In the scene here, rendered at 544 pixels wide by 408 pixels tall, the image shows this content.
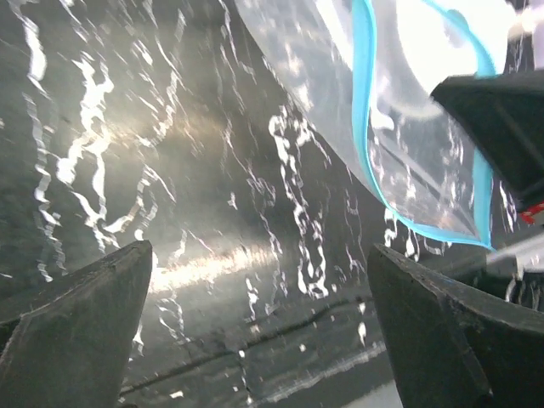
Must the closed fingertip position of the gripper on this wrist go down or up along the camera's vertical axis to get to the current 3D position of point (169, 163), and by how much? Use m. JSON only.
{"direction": "up", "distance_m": 0.059}

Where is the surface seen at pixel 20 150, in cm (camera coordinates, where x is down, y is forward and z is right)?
(-4.5, 30.2, -21.2)

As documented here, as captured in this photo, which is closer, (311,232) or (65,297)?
(65,297)

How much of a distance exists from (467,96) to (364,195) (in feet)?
0.876

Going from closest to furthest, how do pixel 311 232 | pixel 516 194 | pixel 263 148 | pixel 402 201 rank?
pixel 516 194
pixel 263 148
pixel 311 232
pixel 402 201

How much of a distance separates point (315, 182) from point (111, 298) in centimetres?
34.9

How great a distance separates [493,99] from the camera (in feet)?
0.660

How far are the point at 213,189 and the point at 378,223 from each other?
230 millimetres

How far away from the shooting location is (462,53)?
1.512 feet

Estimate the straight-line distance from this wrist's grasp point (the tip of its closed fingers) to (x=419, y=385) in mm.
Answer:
74

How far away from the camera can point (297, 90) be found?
16.82 inches

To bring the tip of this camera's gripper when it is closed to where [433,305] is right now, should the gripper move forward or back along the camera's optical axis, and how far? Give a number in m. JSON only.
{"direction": "back", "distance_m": 0.056}

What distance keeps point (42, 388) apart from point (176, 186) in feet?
0.974

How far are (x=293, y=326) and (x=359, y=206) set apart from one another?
170mm

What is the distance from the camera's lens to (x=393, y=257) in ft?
0.410

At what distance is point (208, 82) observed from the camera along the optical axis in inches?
14.88

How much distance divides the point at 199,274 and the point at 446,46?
1.295 feet

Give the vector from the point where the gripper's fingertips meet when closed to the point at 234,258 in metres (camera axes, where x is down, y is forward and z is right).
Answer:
(0.040, 0.244, -0.035)

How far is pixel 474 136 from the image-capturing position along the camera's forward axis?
0.715 ft

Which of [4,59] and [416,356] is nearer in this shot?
[416,356]

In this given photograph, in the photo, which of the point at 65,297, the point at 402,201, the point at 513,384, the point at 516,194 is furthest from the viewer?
the point at 402,201

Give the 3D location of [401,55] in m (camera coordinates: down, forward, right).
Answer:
(-0.172, 0.428, 0.150)

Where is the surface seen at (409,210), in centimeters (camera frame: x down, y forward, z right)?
(0.9, 51.3, 19.0)

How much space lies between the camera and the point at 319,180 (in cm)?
44.2

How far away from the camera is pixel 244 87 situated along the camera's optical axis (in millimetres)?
396

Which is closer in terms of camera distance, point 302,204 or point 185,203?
point 185,203

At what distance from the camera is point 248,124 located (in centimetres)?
39.9
